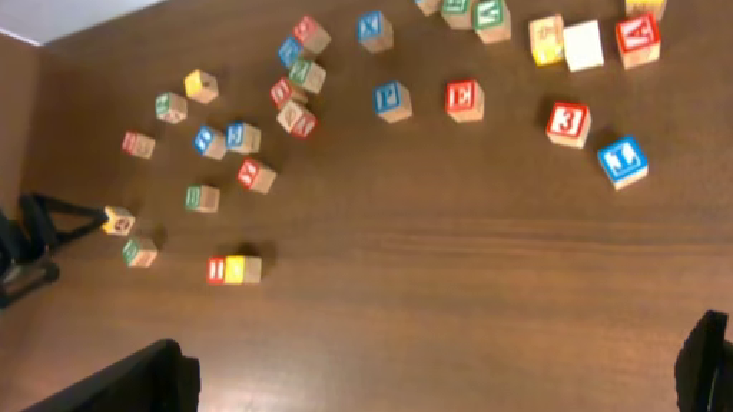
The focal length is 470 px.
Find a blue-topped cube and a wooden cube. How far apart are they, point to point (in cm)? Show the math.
Blue-topped cube: at (623, 159), depth ~ 38.7 cm
Wooden cube: at (199, 80), depth ~ 64.3 cm
Gap in the image plane ~ 49.1 cm
Depth gap = 64.3 - 38.7 = 25.6 cm
Total distance = sqrt(gap in the image plane**2 + depth gap**2) = sqrt(49.1**2 + 25.6**2) = 55.4 cm
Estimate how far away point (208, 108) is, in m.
0.672
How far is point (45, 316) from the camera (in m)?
0.767
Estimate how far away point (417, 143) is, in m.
0.511
